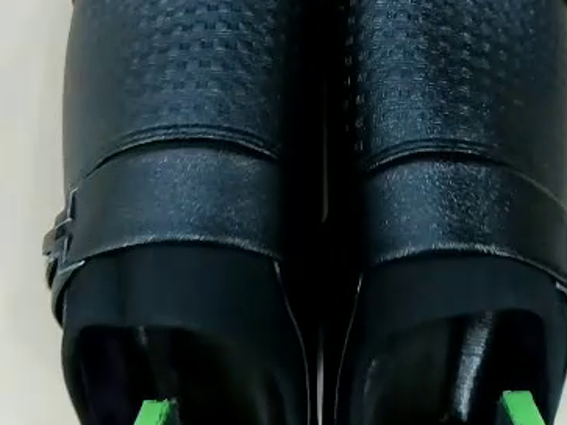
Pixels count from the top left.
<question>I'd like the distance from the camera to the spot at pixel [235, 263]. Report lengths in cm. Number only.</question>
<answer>11.7</answer>
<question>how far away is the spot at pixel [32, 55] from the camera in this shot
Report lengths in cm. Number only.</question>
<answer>20.1</answer>
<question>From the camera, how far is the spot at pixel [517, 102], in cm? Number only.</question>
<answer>13.6</answer>
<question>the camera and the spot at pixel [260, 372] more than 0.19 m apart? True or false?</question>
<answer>false</answer>
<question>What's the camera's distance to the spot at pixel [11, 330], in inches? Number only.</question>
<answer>9.0</answer>
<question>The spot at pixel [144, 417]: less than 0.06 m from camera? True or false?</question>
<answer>false</answer>
